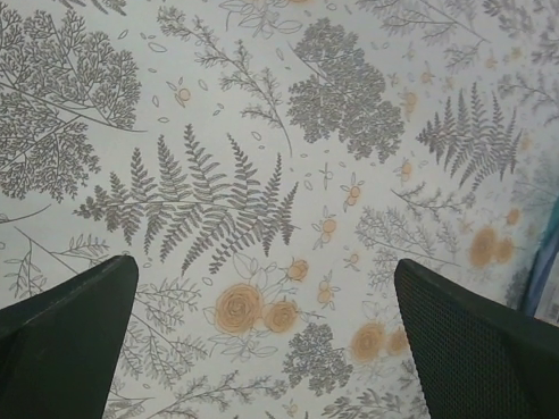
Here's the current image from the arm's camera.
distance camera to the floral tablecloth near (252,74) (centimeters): 30.5
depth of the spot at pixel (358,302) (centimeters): 39.8
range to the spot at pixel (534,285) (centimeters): 52.7
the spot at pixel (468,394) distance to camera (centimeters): 9.6
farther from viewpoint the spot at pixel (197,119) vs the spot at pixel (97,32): spot at pixel (197,119)
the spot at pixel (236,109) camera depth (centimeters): 30.4
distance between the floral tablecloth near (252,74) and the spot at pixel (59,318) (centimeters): 24.2
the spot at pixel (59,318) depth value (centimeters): 9.5
